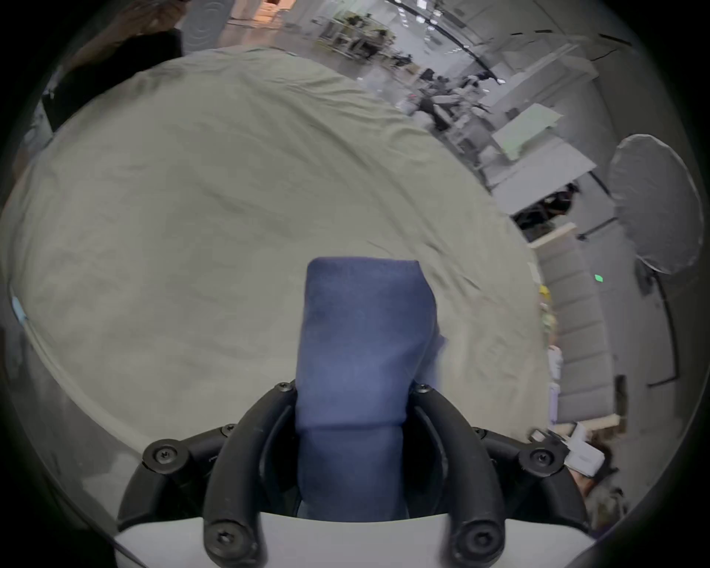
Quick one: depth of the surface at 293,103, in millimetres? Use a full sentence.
The surface at 293,103 sits 320mm from the camera.
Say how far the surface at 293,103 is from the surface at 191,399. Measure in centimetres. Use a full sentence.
From the surface at 293,103 to the surface at 191,399 it is 51.4cm.
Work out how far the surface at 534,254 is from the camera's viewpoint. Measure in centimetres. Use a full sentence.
In this image, the depth of the surface at 534,254 is roughly 107.6cm.
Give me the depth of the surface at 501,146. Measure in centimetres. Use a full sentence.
Along the camera's viewing axis, the surface at 501,146 is 266.6cm out.
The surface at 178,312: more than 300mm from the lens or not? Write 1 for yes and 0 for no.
0
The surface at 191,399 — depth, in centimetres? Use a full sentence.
From where the picture was taken, the surface at 191,399 is about 12.3cm away.
